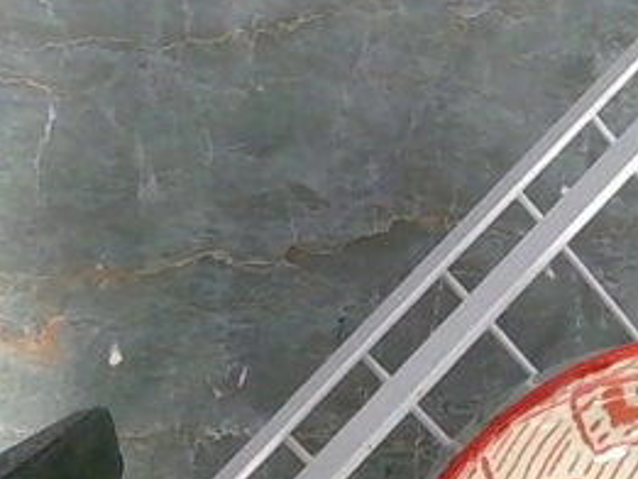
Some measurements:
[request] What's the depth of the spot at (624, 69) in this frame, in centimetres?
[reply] Estimated at 22.2 cm.
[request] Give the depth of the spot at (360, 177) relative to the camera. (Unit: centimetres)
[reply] Approximately 26.2 cm.
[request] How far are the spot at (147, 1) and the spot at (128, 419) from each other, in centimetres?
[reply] 10.7 cm or so.
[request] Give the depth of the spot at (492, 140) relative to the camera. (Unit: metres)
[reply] 0.269 m from the camera.
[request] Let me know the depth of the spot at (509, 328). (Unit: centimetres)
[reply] 27.1 cm.
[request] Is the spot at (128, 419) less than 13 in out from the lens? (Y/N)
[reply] Y
